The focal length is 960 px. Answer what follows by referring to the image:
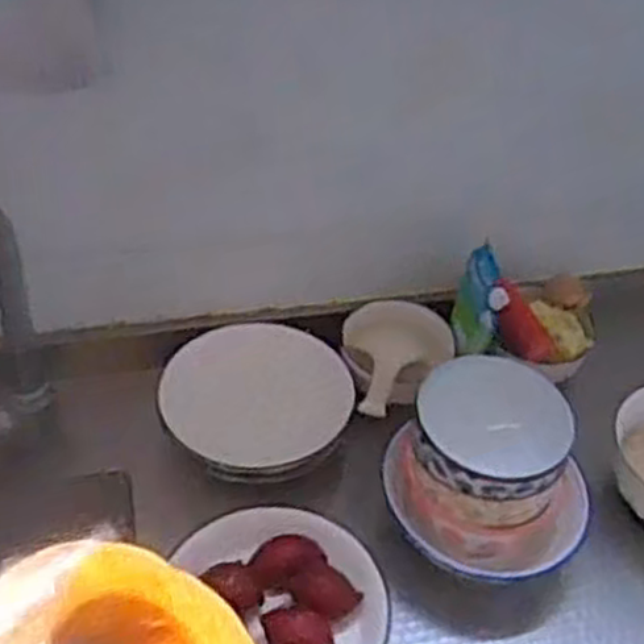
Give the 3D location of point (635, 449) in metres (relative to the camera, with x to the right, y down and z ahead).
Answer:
(0.286, 0.114, 0.880)

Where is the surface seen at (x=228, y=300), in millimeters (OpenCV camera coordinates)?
(-92, -23, 965)

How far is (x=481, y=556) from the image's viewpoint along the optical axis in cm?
83.2

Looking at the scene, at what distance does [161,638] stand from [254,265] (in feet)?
1.78

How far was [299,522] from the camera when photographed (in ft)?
2.68

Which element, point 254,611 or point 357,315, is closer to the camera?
point 254,611

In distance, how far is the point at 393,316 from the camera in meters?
0.98

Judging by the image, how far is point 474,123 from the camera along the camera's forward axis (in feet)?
3.02

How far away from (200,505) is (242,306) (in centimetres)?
19.4

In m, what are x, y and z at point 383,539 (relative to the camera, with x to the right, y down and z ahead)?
(0.055, 0.185, 0.855)

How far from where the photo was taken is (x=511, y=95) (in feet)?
2.99

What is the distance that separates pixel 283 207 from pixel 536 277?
28.1 cm

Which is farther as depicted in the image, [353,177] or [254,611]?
[353,177]

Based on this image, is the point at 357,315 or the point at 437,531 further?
the point at 357,315

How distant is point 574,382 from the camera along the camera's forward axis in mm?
1037

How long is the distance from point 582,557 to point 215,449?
1.108 feet

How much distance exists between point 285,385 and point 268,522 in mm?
133

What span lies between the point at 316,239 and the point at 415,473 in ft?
0.90

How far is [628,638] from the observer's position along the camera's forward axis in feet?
2.68

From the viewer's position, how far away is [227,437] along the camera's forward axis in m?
0.89

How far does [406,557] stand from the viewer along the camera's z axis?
848 mm
